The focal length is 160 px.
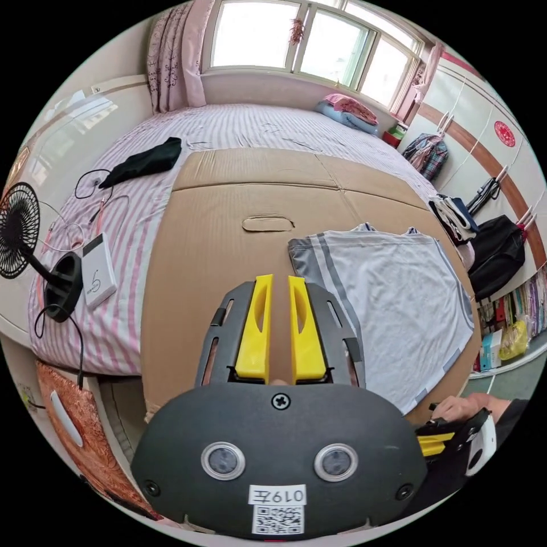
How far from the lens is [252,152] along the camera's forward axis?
47.9 cm

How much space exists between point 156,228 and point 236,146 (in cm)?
50.4

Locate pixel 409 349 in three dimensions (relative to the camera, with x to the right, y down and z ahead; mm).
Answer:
(280, 152, 244)

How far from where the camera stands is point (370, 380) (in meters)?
0.215

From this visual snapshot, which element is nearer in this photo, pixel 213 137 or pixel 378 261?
pixel 378 261

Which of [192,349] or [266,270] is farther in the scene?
[266,270]

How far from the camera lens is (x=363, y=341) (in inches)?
9.48

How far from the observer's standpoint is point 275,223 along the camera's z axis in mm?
335

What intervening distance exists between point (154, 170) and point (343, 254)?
2.119 feet

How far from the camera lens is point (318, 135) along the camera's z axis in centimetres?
77.3

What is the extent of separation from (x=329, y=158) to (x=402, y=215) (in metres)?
0.377

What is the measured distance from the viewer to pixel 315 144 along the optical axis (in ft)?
2.225

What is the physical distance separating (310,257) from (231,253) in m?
0.147

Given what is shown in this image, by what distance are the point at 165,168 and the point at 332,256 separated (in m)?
0.594

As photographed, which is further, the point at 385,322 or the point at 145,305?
the point at 385,322

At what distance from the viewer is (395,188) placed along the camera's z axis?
56.7 cm

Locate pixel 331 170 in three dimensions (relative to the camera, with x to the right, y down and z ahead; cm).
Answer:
(21.1, -39.7, 50.1)

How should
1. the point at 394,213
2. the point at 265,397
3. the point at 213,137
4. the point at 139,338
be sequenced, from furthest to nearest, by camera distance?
1. the point at 213,137
2. the point at 394,213
3. the point at 139,338
4. the point at 265,397

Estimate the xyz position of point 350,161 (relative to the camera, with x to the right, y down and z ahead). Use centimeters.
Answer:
(35.1, -53.5, 58.6)

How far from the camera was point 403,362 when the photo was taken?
232 millimetres

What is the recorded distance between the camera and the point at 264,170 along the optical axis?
1.409 feet

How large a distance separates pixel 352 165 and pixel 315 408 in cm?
82.4

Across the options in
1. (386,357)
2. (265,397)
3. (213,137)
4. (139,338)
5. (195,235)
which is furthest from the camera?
(213,137)
